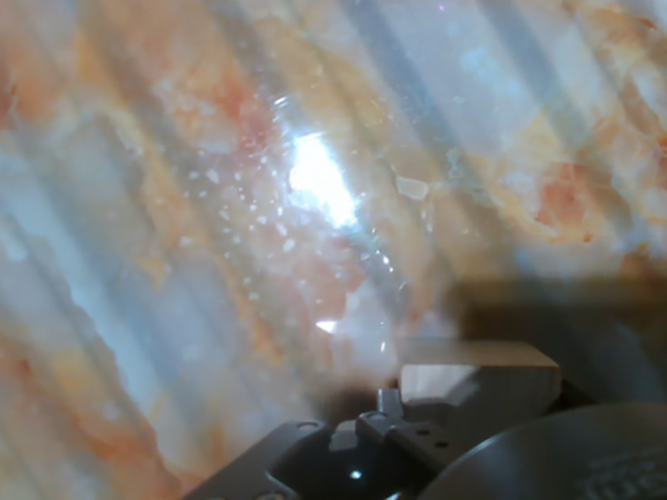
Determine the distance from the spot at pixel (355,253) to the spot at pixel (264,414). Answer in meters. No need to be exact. 0.07
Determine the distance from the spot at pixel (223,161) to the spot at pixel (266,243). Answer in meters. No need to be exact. 0.04
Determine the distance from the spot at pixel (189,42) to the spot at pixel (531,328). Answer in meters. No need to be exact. 0.17
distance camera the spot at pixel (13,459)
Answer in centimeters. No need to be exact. 25
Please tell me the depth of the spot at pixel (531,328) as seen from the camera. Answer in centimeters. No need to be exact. 24
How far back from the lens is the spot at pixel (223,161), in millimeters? 245
